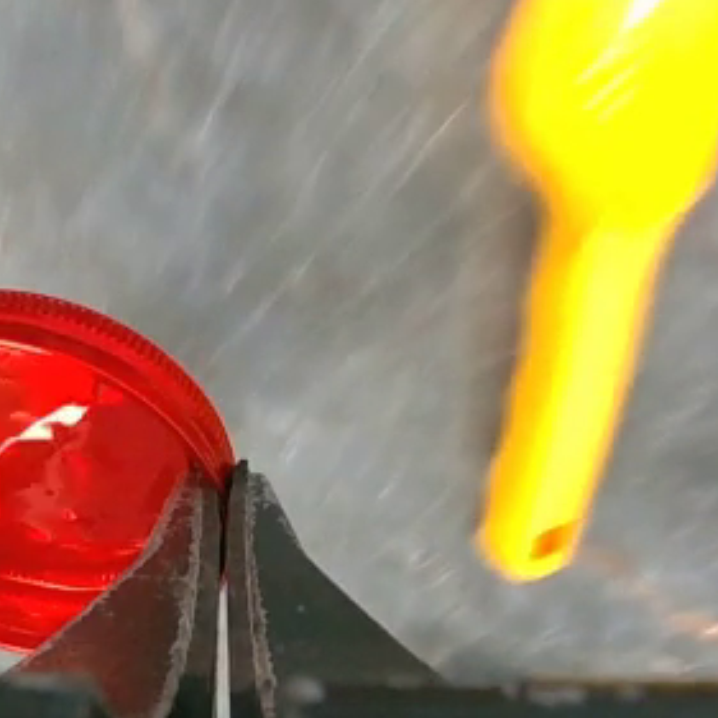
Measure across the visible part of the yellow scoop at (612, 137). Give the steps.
True size ≈ 5.9 cm
Opposite edges: (491, 94), (710, 173)
Size in pixels = sqrt((710 - 491)^2 + (173 - 94)^2) = 233 px
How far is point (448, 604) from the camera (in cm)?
31.8
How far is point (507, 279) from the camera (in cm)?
28.9
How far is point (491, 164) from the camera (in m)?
0.278
